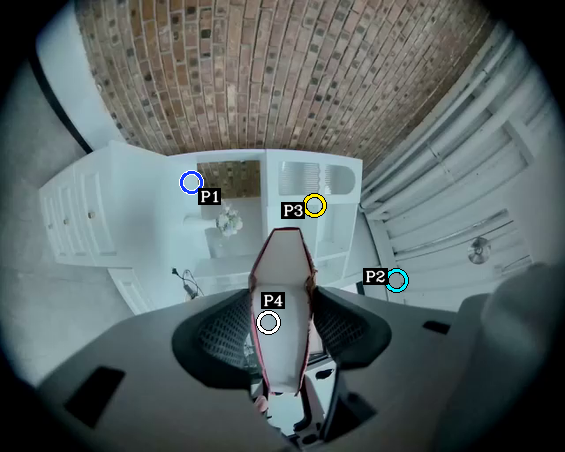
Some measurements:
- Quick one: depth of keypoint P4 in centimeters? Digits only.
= 6.9
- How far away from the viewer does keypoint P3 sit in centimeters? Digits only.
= 88.7
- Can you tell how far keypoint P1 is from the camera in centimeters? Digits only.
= 80.1
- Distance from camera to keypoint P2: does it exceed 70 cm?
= yep
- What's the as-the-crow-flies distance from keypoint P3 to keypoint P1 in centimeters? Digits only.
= 87.2
